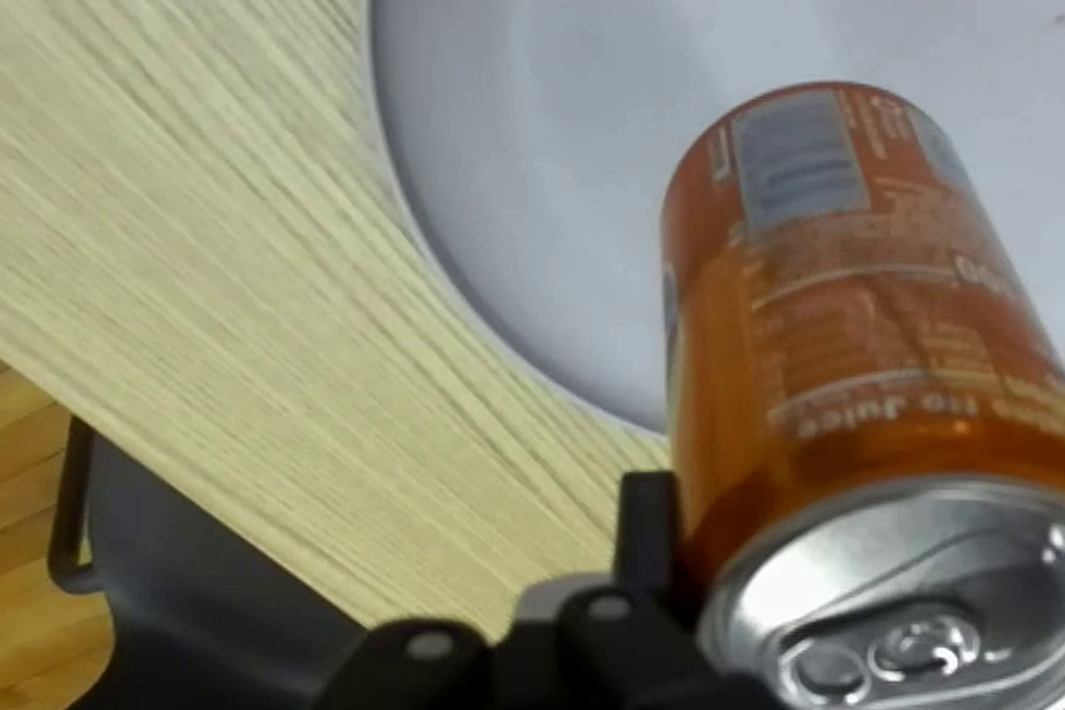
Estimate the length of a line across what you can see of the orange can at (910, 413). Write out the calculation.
Real size ≈ 5.0 cm
Endpoints: (682, 530), (1048, 344)
Apparent size = √((1048 − 682)² + (530 − 344)²) = 411 px
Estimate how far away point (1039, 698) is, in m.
0.14
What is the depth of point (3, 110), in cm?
28.4
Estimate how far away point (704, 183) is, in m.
0.18
